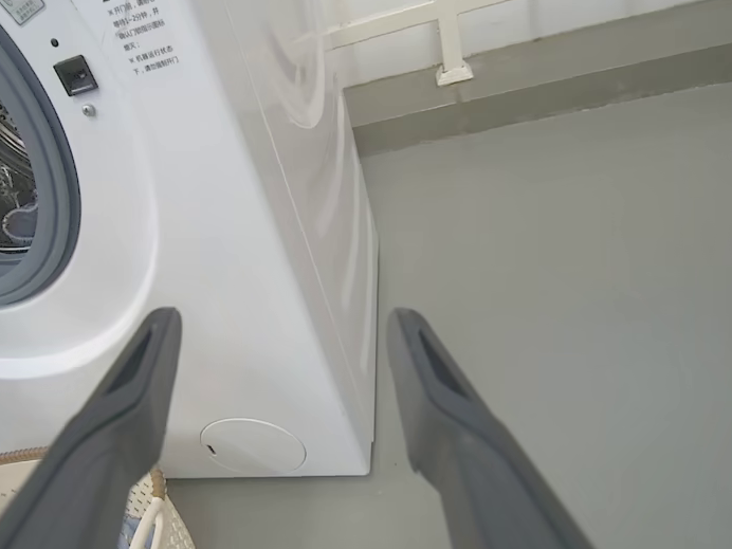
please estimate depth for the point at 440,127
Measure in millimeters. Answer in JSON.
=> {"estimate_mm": 1011}
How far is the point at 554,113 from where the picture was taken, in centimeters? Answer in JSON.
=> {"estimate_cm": 99.7}
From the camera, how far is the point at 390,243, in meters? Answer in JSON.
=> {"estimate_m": 0.834}
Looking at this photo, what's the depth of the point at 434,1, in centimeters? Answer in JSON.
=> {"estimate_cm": 95.3}
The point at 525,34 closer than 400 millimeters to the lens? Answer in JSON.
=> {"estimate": false}
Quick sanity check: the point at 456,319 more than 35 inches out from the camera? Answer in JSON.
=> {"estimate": false}
